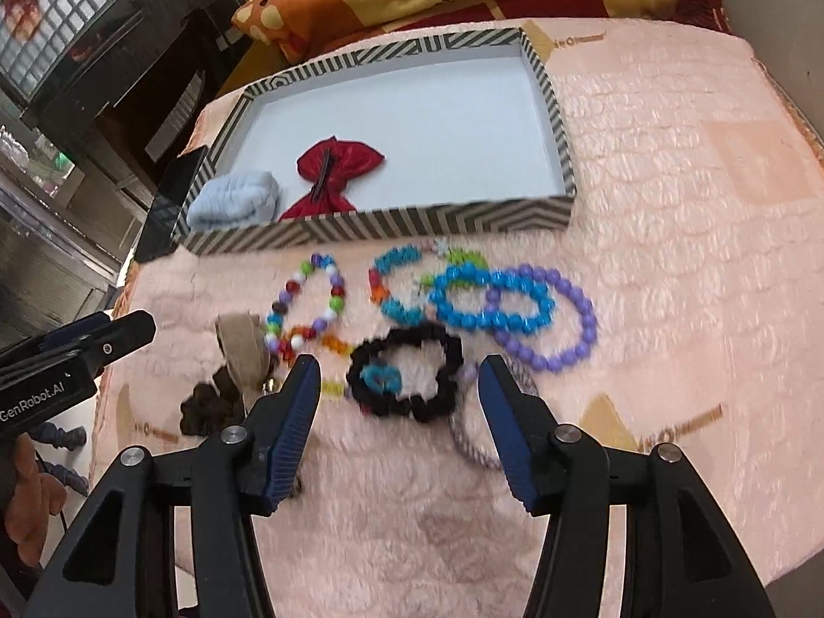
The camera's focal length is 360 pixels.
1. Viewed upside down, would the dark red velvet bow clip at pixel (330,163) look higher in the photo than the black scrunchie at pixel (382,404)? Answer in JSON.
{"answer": "no"}
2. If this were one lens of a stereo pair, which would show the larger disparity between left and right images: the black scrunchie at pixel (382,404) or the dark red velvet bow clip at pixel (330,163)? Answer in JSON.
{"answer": "the black scrunchie"}
